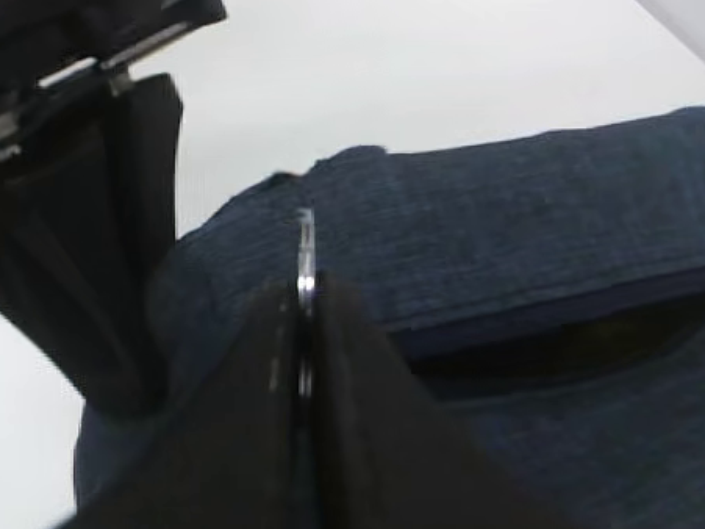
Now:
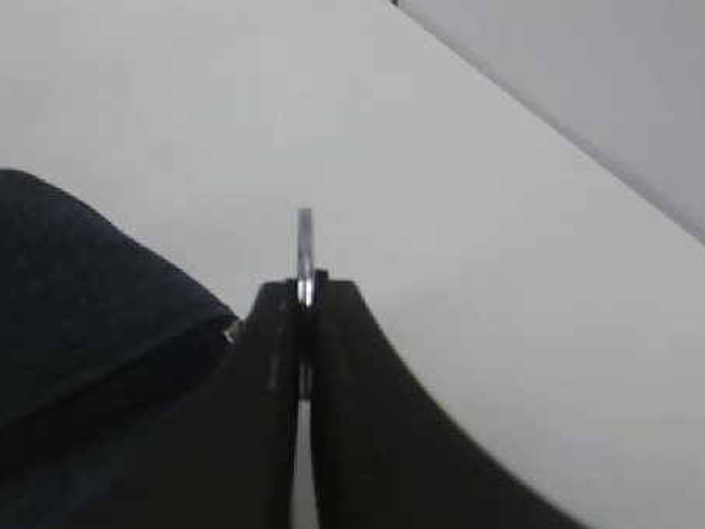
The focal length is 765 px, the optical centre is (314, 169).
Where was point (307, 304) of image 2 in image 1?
on the gripper
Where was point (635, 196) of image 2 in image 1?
out of view
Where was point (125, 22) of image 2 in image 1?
[508, 63]
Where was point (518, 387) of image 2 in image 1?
out of view
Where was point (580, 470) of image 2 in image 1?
out of view
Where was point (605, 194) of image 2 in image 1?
out of view
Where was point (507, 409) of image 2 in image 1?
out of view
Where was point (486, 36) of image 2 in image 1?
out of view
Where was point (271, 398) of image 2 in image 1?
on the gripper
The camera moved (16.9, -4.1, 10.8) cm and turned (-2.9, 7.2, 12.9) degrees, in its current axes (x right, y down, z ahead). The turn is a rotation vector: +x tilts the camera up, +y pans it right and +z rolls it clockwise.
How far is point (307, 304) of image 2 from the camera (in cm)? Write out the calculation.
In image 1: it moves with the camera, so can't triangulate
Depth ≈ 10.5 cm
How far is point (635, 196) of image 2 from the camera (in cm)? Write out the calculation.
In image 1: out of view, so can't triangulate
Depth ≈ 40.6 cm
